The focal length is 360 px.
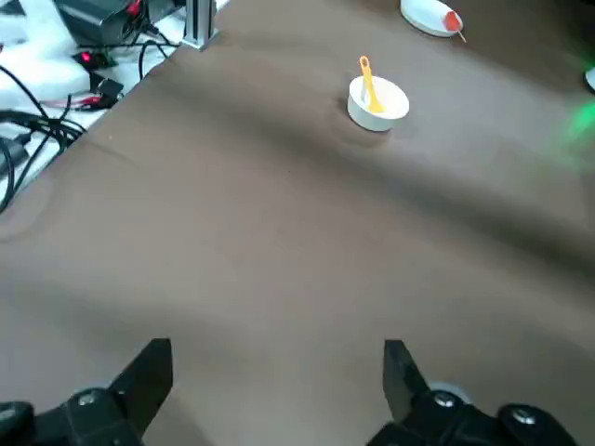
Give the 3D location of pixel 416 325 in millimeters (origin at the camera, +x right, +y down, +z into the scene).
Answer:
(161, 133, 491)

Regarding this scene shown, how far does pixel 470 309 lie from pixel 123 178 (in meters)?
0.534

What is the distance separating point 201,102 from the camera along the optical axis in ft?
2.043

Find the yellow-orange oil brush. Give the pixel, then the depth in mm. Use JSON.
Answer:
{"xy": [369, 82], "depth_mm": 690}

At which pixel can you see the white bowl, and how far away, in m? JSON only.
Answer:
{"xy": [369, 120], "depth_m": 0.663}

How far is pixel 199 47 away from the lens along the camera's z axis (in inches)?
27.30

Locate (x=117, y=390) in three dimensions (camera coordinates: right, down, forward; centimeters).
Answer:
(-5.4, 4.9, 10.7)

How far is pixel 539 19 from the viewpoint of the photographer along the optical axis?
1197mm

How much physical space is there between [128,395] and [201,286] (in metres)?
0.351

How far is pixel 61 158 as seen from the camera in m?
0.502

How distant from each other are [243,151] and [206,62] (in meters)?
0.231

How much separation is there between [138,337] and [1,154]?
0.300m

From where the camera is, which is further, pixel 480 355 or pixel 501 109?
pixel 501 109

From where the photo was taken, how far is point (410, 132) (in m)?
0.713

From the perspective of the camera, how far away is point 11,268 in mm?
411

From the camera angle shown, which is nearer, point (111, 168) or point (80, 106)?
point (111, 168)

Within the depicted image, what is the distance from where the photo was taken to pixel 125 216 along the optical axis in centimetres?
47.7

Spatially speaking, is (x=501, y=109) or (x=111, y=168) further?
(x=501, y=109)

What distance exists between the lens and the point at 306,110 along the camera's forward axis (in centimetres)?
67.5
